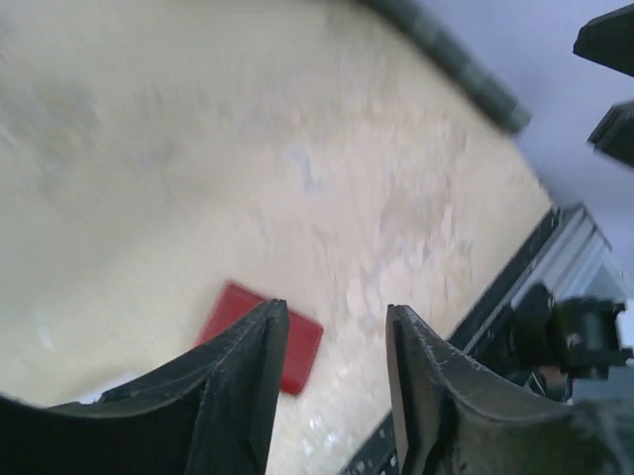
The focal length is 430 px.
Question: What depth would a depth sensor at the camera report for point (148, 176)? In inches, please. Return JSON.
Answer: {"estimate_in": 16.4}

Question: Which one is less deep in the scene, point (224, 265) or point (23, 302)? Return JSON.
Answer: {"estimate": "point (23, 302)"}

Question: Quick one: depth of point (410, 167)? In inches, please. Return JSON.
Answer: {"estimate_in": 21.7}

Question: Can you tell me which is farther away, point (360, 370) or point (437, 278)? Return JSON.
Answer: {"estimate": "point (437, 278)"}

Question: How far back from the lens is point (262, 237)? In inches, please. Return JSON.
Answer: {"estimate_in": 17.5}

